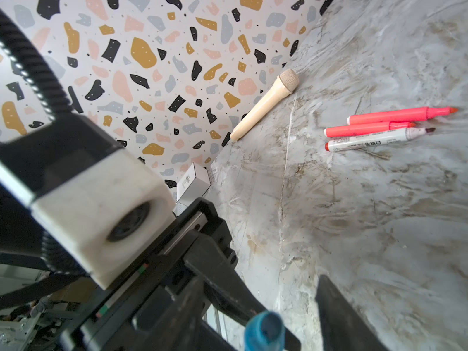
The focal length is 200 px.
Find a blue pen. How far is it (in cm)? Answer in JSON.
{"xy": [263, 322], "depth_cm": 7.2}
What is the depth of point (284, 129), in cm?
43.4
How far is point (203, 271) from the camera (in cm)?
11.3
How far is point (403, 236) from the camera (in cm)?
19.9
